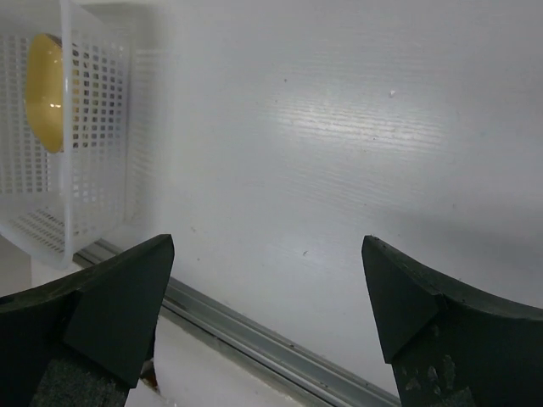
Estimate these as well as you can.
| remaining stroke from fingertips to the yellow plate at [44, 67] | 0.32 metres |
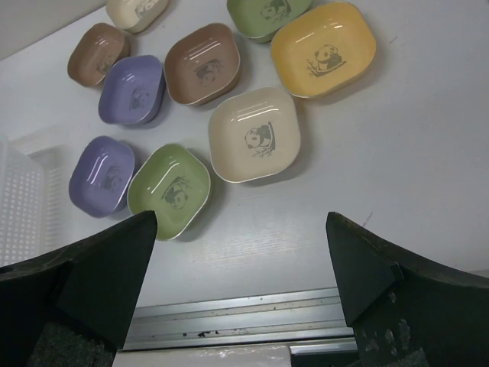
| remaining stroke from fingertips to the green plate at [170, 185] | 0.25 metres |
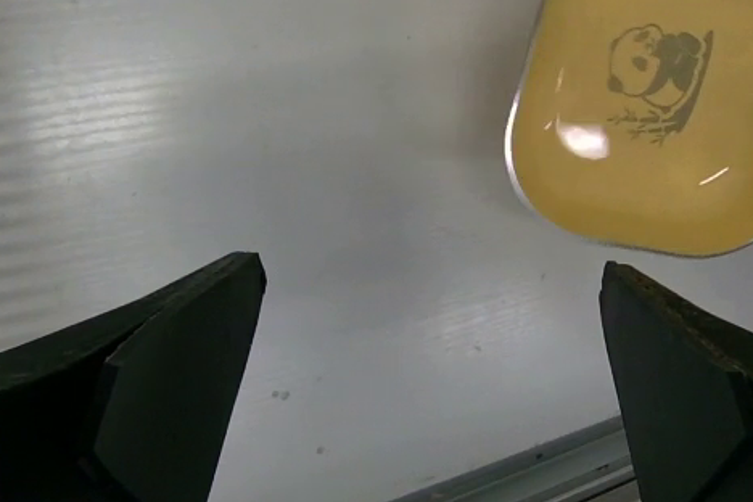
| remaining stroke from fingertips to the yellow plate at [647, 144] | 0.13 metres |
